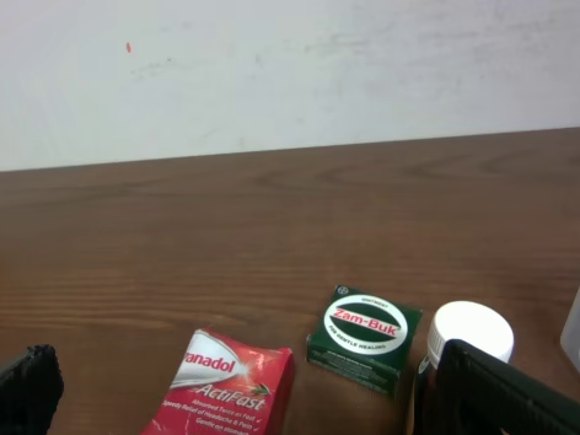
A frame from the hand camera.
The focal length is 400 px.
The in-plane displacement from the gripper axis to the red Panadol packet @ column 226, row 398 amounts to 0.005 m to the left and 0.120 m down.
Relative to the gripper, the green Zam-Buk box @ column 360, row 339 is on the right.
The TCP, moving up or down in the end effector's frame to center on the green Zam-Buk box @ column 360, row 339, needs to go 0.116 m down.
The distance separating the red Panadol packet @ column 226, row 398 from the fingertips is 0.150 m.
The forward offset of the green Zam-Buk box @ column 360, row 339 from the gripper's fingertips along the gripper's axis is 0.134 m.
